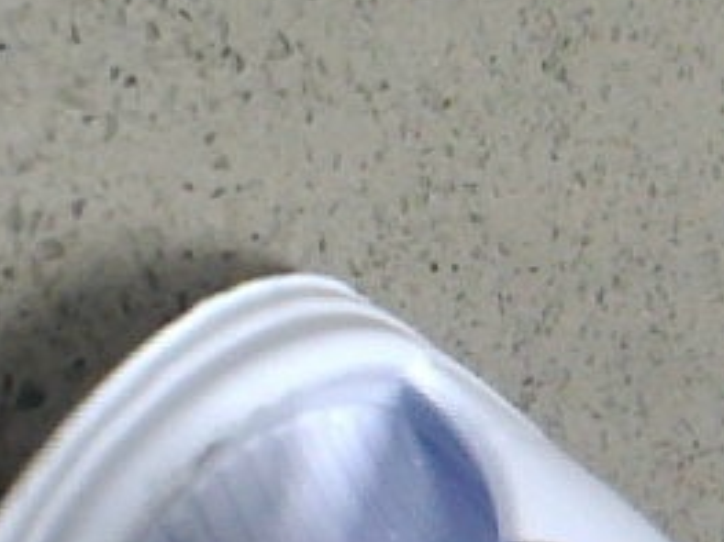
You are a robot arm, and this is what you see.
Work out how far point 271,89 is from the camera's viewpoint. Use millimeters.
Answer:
174 mm
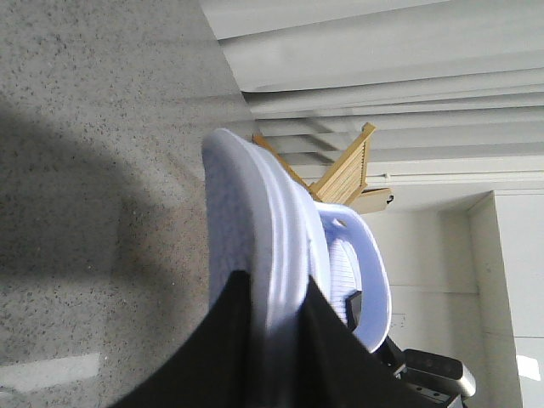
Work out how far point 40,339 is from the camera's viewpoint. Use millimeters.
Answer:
284 mm
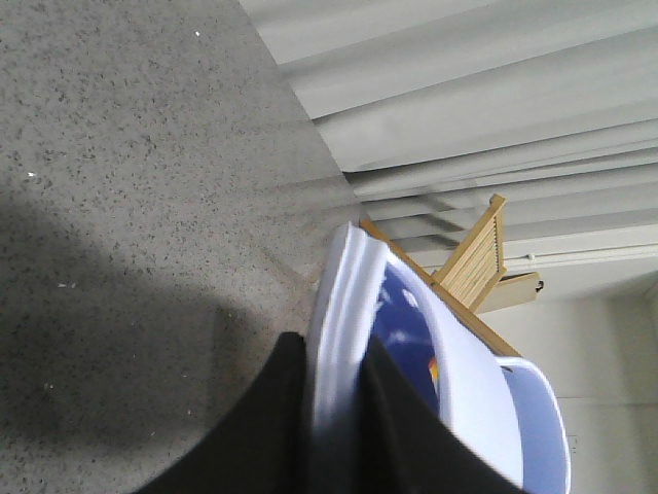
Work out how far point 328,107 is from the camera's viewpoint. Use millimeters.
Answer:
743 mm
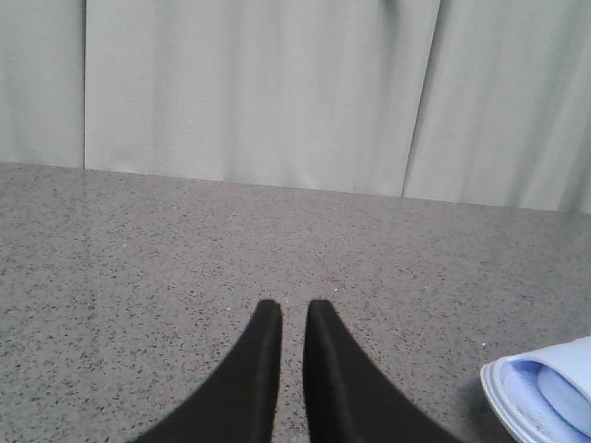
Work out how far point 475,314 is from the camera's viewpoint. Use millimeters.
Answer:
413 mm
